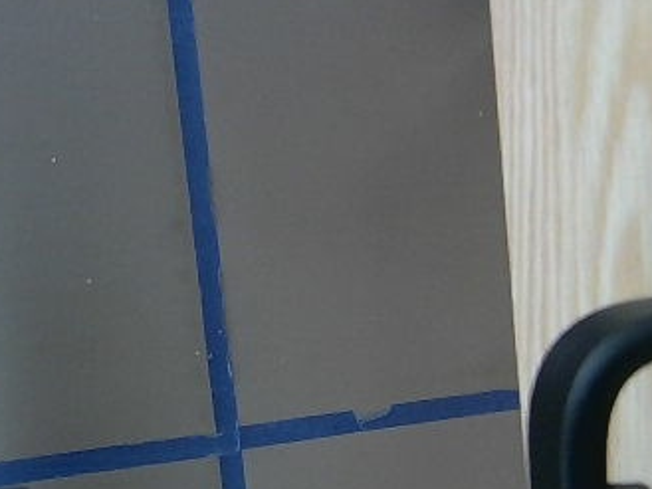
Camera-to-pixel column 436, row 303 range? [centimetres] Answer: 39.4
Please report the distance between the lens and pixel column 276, row 264. [centimetres] Answer: 37.9
If you measured straight from pixel column 38, row 191 to pixel column 268, row 301 with a ruler, what would you get? [centimetres] Answer: 10.2
how far is pixel column 436, row 303 from pixel column 234, row 347 in real life
[centimetres] Answer: 8.7
camera to pixel column 268, row 301 distance pls
[centimetres] Answer: 37.9
